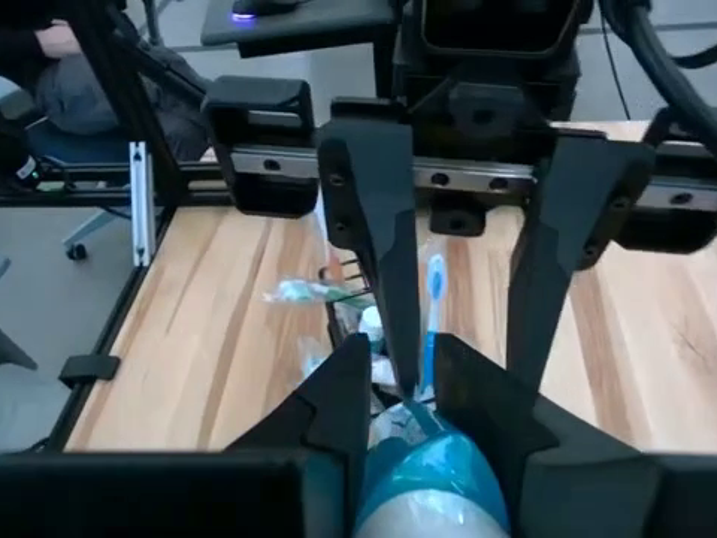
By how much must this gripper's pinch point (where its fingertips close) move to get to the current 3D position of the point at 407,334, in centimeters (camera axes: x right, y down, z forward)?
(0.3, -0.2, 1.9)

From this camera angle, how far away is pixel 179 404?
18.82 inches

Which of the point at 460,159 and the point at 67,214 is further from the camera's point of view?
the point at 67,214

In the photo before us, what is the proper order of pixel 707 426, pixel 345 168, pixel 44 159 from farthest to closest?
pixel 44 159 > pixel 707 426 > pixel 345 168

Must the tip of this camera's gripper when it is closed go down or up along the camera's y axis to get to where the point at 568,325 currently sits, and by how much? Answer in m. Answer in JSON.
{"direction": "down", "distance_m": 0.039}

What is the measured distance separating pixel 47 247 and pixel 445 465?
6.820ft

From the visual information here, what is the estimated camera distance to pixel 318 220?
631mm

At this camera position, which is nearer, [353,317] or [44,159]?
[353,317]

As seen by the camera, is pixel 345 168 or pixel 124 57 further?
pixel 124 57

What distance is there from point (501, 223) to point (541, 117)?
1.515ft

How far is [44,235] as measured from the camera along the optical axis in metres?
1.829

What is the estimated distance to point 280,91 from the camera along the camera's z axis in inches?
6.16

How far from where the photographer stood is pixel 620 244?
18.6 centimetres

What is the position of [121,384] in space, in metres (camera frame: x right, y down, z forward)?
(-0.245, 0.120, 0.497)

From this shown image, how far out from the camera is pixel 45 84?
4.137ft

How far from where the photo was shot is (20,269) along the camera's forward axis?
1720mm

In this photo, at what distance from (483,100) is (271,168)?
0.077 metres

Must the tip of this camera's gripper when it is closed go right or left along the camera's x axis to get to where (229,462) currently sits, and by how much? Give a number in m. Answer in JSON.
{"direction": "left", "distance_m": 0.019}

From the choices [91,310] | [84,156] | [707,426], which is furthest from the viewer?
[91,310]

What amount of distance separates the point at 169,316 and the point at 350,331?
0.222m

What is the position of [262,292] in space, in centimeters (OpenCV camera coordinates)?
(-11.2, 2.7, 56.1)

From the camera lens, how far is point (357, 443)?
2.71 inches

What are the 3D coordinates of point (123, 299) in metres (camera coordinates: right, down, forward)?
(-0.278, 0.036, 0.570)

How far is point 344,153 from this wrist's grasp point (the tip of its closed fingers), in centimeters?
6.7

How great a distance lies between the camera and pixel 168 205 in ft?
2.190

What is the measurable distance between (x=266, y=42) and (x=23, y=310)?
1.309 metres

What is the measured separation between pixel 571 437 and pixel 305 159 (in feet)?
0.432
